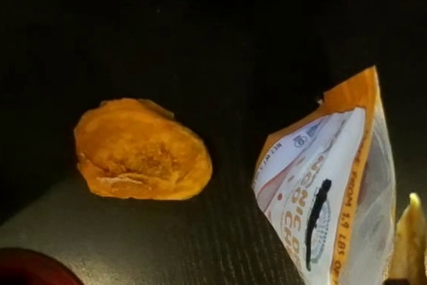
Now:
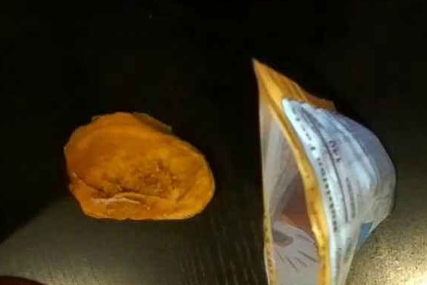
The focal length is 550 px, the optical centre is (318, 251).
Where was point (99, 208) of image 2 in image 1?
[104, 186]
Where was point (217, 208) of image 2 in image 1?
[213, 190]
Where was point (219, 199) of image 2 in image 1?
[216, 182]
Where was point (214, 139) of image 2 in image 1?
[213, 126]
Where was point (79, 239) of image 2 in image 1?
[85, 216]
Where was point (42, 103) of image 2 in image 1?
[55, 87]
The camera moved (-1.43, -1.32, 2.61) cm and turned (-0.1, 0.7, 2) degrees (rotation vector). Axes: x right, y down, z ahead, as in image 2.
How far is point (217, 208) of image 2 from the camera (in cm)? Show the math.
Match in image 1: (213, 190)
Lens distortion: small
Corrected for the turn = (213, 190) rotated by (0.1, -0.7, -2) degrees = (204, 193)
Parallax in y = 193 − 208 = -15 px
Pixels from centre = 193 − 251 = -58 px
Depth = (focal length × move down − pixels from centre × move ahead) / parallax = (550 × (-1.32) − (-58) × 2.61) / (-15) = (-726 − (-151.38)) / (-15) = -574.62 / (-15) = 38.3 cm
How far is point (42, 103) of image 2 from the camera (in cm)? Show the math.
Match in image 1: (55, 87)
Lens distortion: small
Corrected for the turn = (55, 87) rotated by (0.1, -0.7, -2) degrees = (41, 94)
Parallax in y = 94 − 103 = -9 px, too small to triangulate
Depth ≈ 36.7 cm
